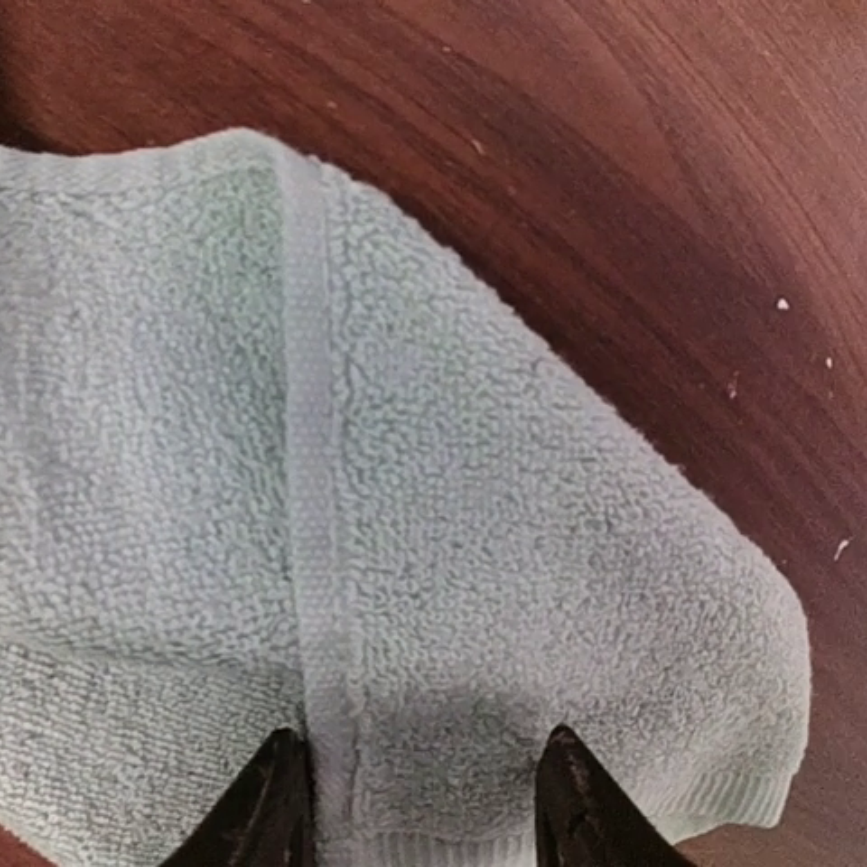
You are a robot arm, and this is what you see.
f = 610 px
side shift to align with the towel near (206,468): 30 mm to the left
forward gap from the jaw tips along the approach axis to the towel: 8 mm
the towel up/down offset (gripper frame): 50 mm up
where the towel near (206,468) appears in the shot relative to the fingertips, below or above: above
